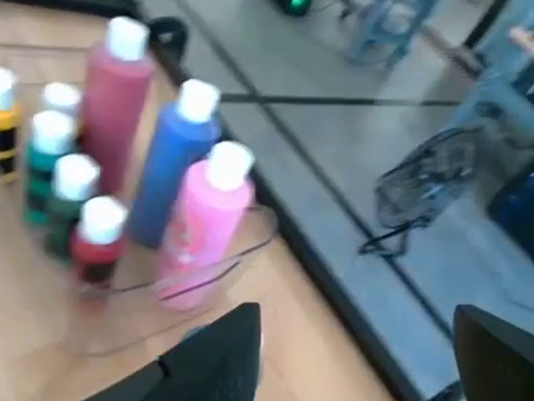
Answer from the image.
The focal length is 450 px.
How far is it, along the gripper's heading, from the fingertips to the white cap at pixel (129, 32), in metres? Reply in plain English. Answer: In the pointing direction, the distance still to close between the jaws and the white cap at pixel (129, 32) is 0.290 m.
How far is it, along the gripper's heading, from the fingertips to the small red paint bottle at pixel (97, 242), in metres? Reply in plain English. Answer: In the pointing direction, the distance still to close between the jaws and the small red paint bottle at pixel (97, 242) is 0.199 m.
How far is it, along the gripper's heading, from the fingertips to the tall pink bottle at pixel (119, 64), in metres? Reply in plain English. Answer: In the pointing direction, the distance still to close between the jaws and the tall pink bottle at pixel (119, 64) is 0.291 m.
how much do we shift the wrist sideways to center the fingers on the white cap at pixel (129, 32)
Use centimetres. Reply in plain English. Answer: Measured left/right from the fingertips, the white cap at pixel (129, 32) sits 15.9 cm left.
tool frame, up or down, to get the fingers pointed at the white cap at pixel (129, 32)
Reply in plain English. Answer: In the gripper's frame, pointing straight at the white cap at pixel (129, 32) requires the gripper to move up.
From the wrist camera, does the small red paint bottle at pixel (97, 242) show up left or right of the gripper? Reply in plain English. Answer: Compared with the jaws, the small red paint bottle at pixel (97, 242) is off to the left.
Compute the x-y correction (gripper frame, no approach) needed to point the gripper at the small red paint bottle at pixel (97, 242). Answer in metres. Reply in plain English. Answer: In the gripper's frame, pointing the fingers straight at the small red paint bottle at pixel (97, 242) calls for a shift of 0.166 m left and 0.051 m down.
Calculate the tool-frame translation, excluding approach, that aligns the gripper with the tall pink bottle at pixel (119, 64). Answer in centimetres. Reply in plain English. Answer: To center the tall pink bottle at pixel (119, 64) on the tool axis, the gripper moves 17.1 cm left and 6.6 cm up.
